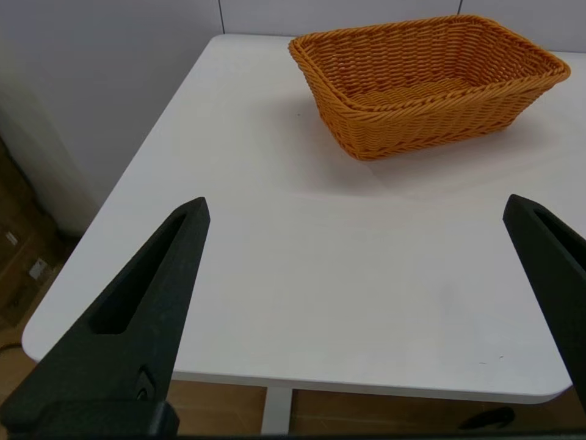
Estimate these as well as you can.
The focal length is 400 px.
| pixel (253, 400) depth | 0.960 meters |
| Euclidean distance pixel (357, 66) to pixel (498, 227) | 0.290 meters |
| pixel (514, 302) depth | 0.311 meters |
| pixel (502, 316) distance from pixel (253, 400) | 0.794 meters |
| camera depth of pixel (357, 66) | 0.528 meters |
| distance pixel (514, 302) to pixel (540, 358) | 0.049 meters |
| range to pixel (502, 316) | 0.303 meters |
